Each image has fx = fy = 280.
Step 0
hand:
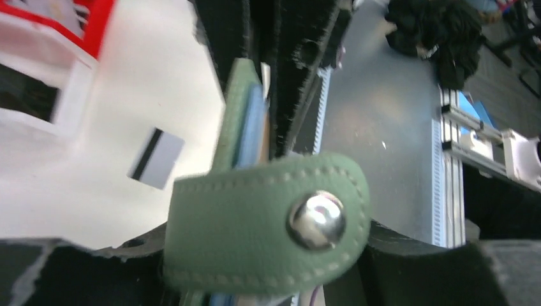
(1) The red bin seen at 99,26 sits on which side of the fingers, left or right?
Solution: left
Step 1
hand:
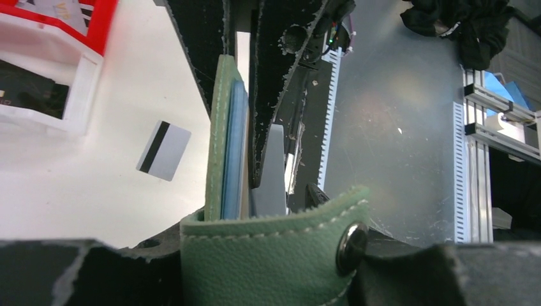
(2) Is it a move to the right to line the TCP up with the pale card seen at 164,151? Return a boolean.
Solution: False
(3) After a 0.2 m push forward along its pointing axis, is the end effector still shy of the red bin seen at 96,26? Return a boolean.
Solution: True
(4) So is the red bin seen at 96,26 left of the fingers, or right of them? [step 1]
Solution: left
